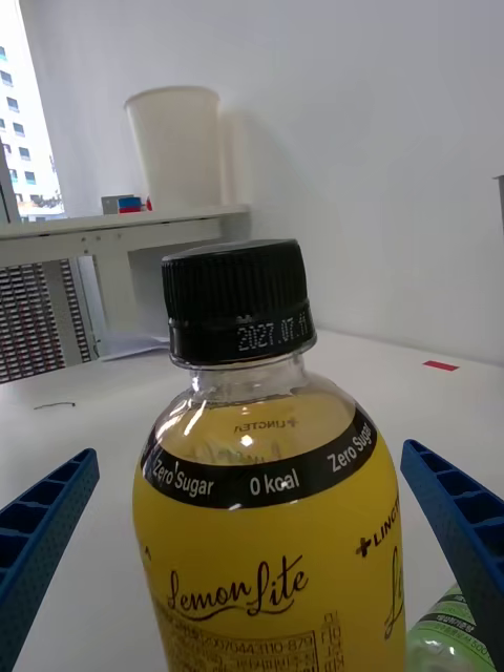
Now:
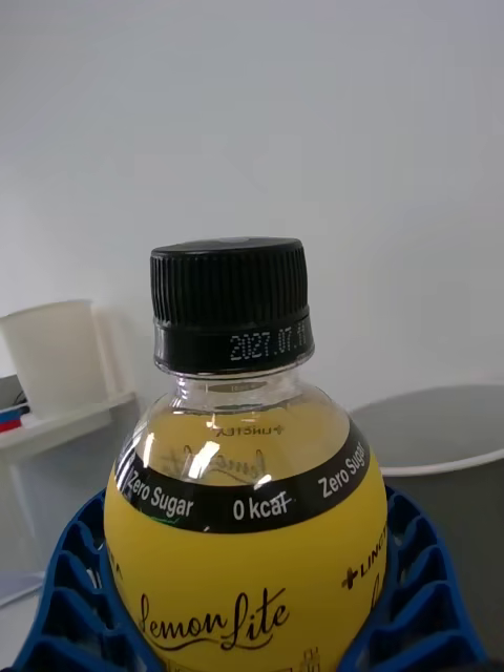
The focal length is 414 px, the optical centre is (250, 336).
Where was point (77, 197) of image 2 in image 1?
out of view
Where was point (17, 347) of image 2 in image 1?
[144, 129]
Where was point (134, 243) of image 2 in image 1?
[283, 13]
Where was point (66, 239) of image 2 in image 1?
[202, 21]
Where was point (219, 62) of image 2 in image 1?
out of view
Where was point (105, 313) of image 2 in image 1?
[232, 110]
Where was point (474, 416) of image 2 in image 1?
out of view
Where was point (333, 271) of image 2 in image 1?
out of view
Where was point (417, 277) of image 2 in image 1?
out of view
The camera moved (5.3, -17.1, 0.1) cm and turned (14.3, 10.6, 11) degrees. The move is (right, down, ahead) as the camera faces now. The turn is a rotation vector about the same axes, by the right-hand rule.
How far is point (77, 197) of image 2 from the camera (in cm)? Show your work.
Same point in image 1: out of view, so can't triangulate
Estimated depth ≈ 88.9 cm
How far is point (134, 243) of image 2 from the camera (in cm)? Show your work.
Same point in image 1: (283, 13)
Lens distortion: too large to triangulate
Estimated depth ≈ 79.9 cm
